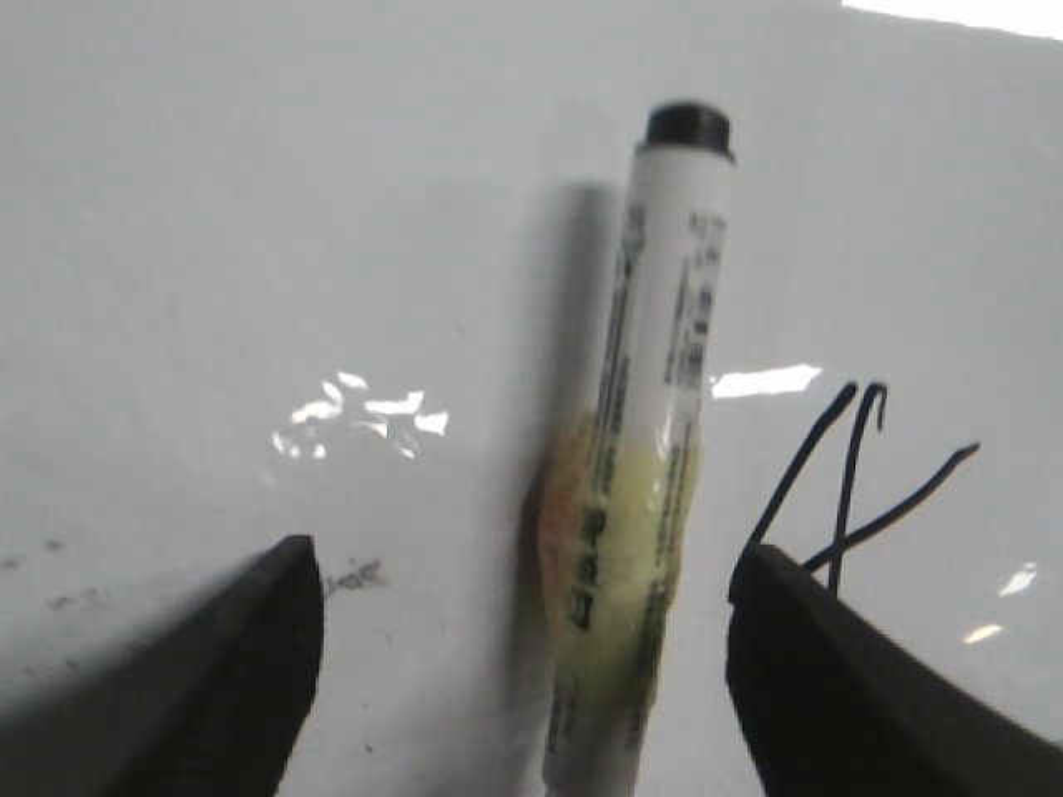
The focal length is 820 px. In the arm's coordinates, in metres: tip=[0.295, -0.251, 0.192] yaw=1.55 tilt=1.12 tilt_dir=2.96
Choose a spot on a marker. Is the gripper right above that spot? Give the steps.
Marker: pixel (622, 472)
Where the gripper would land: (468, 675)
Offset right in the image ~ 0.010 m
Offset up in the image ~ 0.016 m
Image right, in the arm's axes = (cos(yaw), sin(yaw)) = (cos(1.55), sin(1.55)) = (0.021, 1.000)
Image up, in the arm's axes = (-sin(yaw), cos(yaw)) = (-1.000, 0.021)
Move = offset right * image right + offset up * image up = 0.010 * (0.021, 1.000) + 0.016 * (-1.000, 0.021) = (-0.016, 0.010) m
Goal = tip + move = (0.295, -0.251) + (-0.016, 0.010) = (0.279, -0.241) m
Length of the move = sqrt((-0.016)**2 + 0.010**2) = 0.019 m
Lined up (within 0.02 m)? 0.019 < 0.02, so yes
